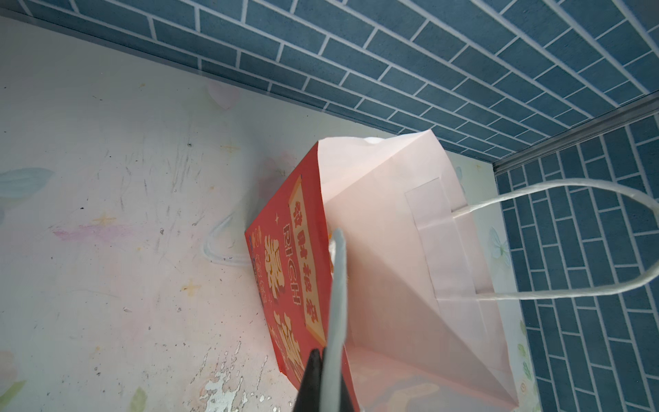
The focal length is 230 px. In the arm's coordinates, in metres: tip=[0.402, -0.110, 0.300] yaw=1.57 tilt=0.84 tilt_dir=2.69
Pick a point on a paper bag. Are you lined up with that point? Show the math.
Paper bag: pixel (419, 248)
Spot straight below the gripper: (234, 311)
Offset right in the picture ~ 0.146 m
Offset up in the picture ~ 0.064 m
Picture right, in the arm's axes = (cos(yaw), sin(yaw)) = (cos(1.57), sin(1.57)) = (0.001, 1.000)
Picture up, in the arm's axes = (-sin(yaw), cos(yaw)) = (-1.000, 0.001)
Move = offset right * picture right + offset up * picture up = 0.146 * (0.001, 1.000) + 0.064 * (-1.000, 0.001) = (-0.064, 0.146) m
Goal = tip + move = (0.402, -0.110) + (-0.064, 0.146) = (0.338, 0.036) m
Distance to move = sqrt((-0.064)**2 + 0.146**2) = 0.159 m
Lined up (within 0.02 m)? 0.159 >= 0.02, so no
